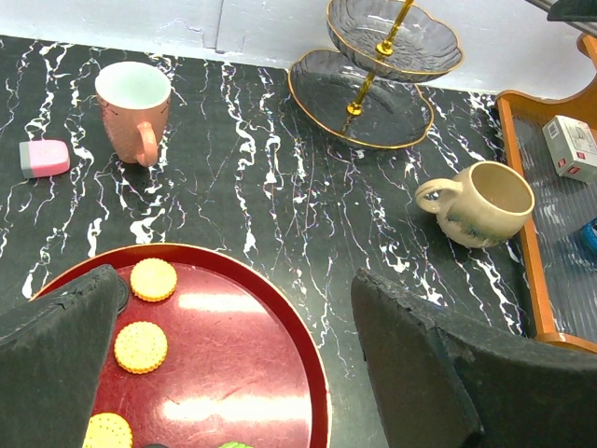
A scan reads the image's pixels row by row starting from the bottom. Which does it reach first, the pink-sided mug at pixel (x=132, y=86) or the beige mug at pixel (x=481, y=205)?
the beige mug
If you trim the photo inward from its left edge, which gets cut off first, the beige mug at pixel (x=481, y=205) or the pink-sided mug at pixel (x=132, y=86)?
the pink-sided mug
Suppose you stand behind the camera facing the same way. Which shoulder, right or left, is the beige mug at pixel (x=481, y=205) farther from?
left
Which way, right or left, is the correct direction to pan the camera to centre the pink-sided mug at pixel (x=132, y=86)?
left
